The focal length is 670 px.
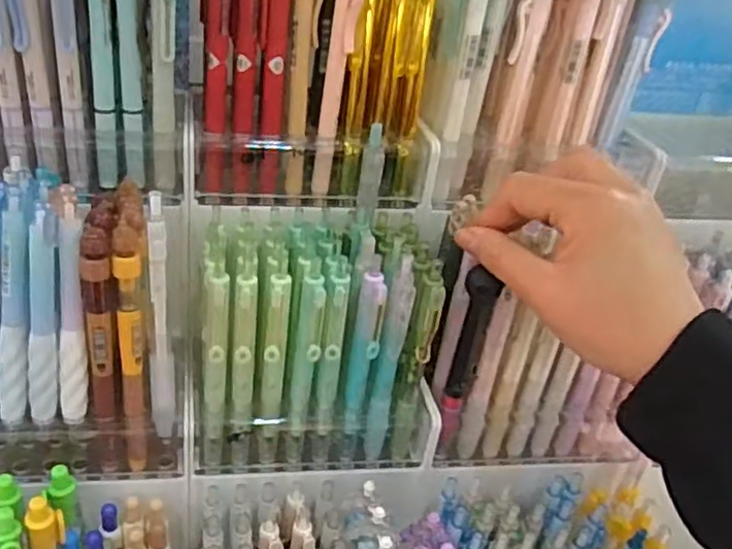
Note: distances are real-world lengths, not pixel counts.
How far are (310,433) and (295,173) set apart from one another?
0.498ft

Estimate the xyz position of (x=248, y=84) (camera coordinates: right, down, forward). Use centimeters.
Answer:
(-6.4, -10.2, 36.3)

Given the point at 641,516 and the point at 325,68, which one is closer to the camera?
the point at 325,68

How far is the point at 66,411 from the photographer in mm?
342

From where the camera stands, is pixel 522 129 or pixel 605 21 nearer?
pixel 605 21

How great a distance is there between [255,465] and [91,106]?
0.222m

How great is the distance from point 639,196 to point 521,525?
197 millimetres

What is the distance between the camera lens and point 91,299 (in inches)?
12.34

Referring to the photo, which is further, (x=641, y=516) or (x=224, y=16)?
(x=641, y=516)

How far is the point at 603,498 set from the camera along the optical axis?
0.426m

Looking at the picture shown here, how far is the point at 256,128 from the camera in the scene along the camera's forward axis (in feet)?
1.232

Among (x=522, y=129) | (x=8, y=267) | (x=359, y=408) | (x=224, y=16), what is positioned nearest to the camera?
(x=8, y=267)

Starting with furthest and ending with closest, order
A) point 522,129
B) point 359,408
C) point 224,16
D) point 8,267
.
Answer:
point 522,129, point 359,408, point 224,16, point 8,267

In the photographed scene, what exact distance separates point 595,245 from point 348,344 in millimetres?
132

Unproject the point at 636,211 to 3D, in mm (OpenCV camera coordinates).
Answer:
(115, -27, 310)

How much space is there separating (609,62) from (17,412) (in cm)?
38.3

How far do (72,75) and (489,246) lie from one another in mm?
230

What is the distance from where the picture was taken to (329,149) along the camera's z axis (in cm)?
39.2

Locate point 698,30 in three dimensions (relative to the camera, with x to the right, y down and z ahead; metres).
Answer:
(0.219, -0.163, 0.490)

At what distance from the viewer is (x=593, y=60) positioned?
16.13 inches

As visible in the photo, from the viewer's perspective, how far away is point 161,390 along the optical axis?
0.350 metres

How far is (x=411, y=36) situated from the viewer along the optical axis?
0.371 metres

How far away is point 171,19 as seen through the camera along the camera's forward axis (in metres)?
0.330
